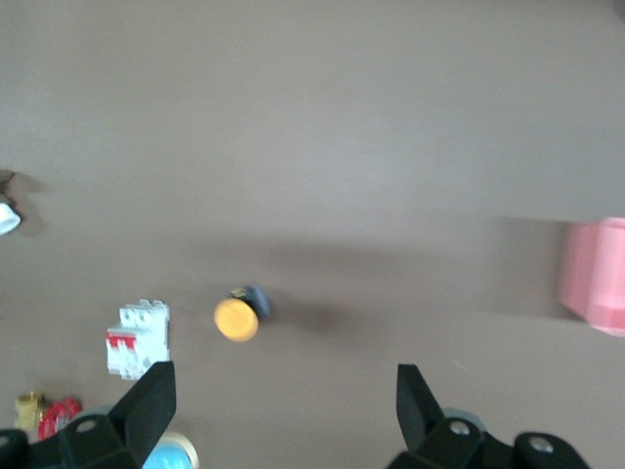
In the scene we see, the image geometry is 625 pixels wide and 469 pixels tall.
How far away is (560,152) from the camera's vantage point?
1.351 feet

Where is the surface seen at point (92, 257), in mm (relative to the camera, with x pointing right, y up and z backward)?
(-270, -26, -456)

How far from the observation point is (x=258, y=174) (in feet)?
1.43

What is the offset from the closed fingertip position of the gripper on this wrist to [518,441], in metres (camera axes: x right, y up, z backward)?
(0.065, 0.005, 0.065)

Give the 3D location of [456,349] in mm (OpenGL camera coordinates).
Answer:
(164, -132, -437)

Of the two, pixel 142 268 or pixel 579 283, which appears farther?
pixel 142 268

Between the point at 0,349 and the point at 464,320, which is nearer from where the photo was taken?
the point at 464,320

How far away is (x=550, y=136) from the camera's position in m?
0.41

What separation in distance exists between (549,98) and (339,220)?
0.866 feet

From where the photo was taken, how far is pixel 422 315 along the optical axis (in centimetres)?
43.6

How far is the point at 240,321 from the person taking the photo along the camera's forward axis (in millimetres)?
366

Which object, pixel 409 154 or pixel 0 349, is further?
pixel 0 349

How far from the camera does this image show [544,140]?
1.350ft

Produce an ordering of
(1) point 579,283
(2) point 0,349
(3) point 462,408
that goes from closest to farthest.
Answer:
(1) point 579,283 → (3) point 462,408 → (2) point 0,349

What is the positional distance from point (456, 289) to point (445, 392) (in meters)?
0.12

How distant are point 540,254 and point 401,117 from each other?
21.9 cm

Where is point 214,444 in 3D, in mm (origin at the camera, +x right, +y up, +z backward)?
(-125, -259, -466)

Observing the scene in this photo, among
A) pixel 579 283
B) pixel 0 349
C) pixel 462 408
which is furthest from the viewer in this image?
pixel 0 349

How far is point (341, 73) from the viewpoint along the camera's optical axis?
0.42m

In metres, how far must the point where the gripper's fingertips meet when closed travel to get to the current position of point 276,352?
0.30

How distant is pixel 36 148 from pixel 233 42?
0.880 feet

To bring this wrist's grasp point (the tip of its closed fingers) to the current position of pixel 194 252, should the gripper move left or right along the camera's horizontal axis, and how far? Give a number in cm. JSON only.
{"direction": "left", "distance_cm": 13.1}

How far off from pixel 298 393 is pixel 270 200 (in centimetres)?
23.3

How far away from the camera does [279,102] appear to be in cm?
42.6

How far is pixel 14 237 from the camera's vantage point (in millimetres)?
460

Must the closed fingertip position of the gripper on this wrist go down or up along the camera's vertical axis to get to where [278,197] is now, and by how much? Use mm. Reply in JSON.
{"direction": "up", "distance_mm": 104}

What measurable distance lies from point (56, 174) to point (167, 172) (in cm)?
13.9
